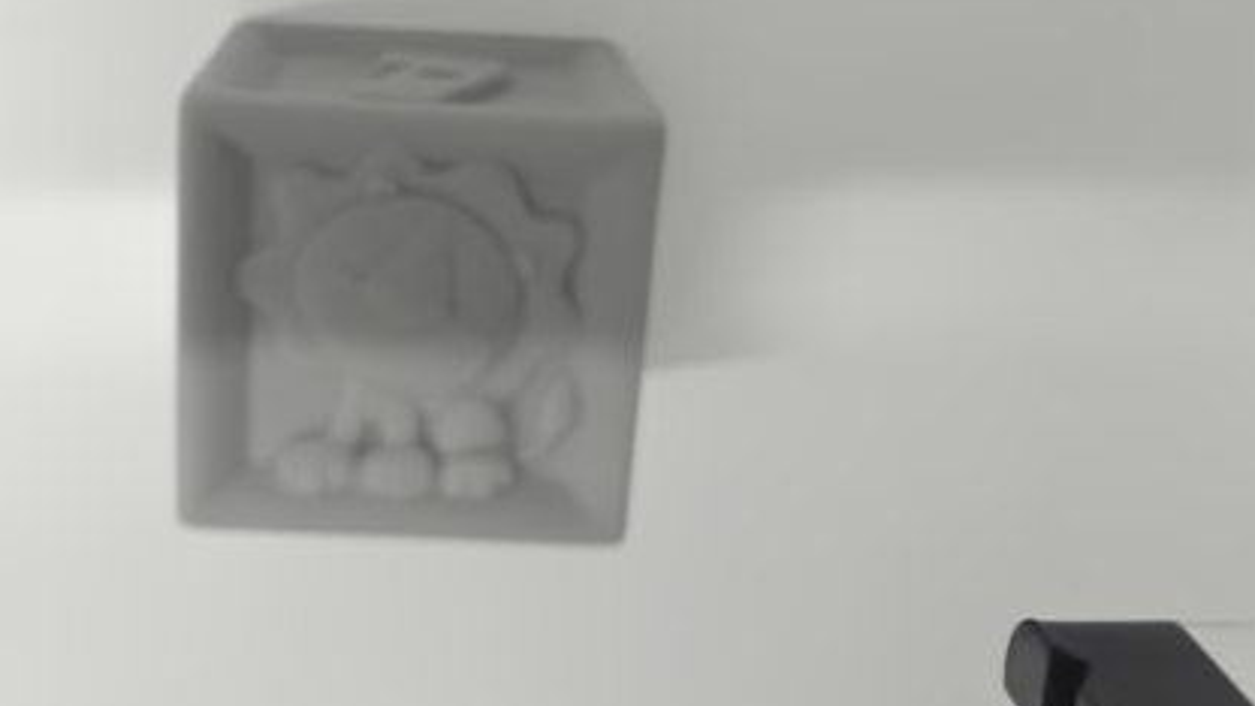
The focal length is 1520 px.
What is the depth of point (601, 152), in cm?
17.2
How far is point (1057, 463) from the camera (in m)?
0.237
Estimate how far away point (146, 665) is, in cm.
24.7
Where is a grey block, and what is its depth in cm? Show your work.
Pixel: (420, 212)
Edges: (184, 269), (648, 291)
Size in pixels = sqrt((648 - 184)^2 + (291 - 269)^2) = 465 px
Real size ≈ 5.4 cm
Depth = focal length * real size / size in pixels = 1520 * 5.4 / 465 = 17.7 cm
